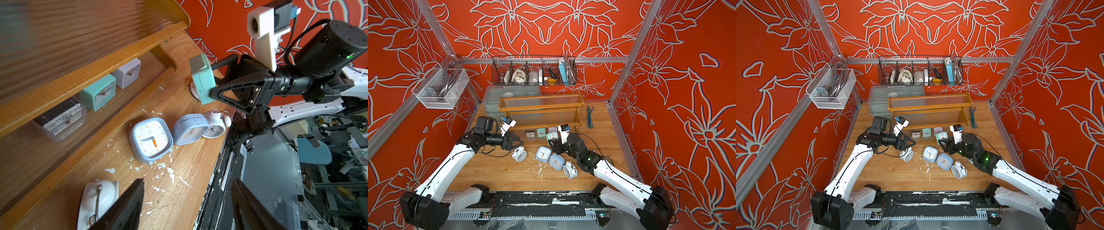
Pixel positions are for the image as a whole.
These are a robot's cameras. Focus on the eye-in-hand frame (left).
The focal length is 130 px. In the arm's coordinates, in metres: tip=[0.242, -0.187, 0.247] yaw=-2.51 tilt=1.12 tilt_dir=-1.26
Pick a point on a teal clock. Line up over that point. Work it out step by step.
Teal clock: at (201, 79)
Going straight down, the gripper lands at: (124, 191)
Gap right in the image ≈ 0.043 m
Gap up in the image ≈ 0.141 m
Image right, in the arm's axes = (cos(yaw), sin(yaw)) = (cos(-2.51), sin(-2.51)) = (-0.807, -0.590)
Image up, in the arm's axes = (-sin(yaw), cos(yaw)) = (0.590, -0.807)
Move = gap right * image right + gap up * image up = 0.043 * (-0.807, -0.590) + 0.141 * (0.590, -0.807) = (0.048, -0.139) m
Goal = tip + move = (0.242, -0.187) + (0.048, -0.139) = (0.290, -0.326) m
Length of the move = sqrt(0.048^2 + (-0.139)^2) = 0.147 m
Already lined up (within 0.02 m)? 0.147 >= 0.02, so no
